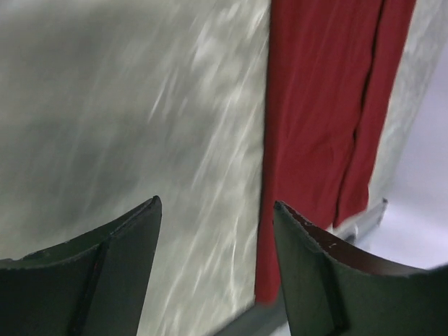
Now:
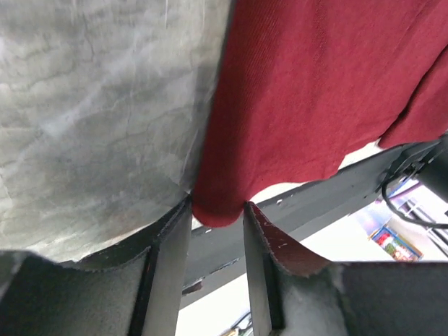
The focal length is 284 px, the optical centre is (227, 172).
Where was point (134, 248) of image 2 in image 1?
on the gripper
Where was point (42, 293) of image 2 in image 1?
on the gripper
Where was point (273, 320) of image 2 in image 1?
on the gripper
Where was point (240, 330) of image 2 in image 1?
out of view
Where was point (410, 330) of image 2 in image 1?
on the gripper
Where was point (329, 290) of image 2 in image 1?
on the gripper
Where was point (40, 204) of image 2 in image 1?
out of view
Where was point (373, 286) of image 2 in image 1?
on the gripper
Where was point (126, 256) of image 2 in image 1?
on the gripper
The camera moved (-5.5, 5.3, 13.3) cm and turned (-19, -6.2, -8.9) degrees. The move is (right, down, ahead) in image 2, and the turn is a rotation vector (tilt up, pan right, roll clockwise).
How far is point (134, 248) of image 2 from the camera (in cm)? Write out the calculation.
Match in image 1: it moves with the camera, so can't triangulate
Depth ≈ 8.3 cm
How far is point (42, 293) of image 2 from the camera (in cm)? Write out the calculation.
Match in image 1: it moves with the camera, so can't triangulate
Depth ≈ 3.8 cm
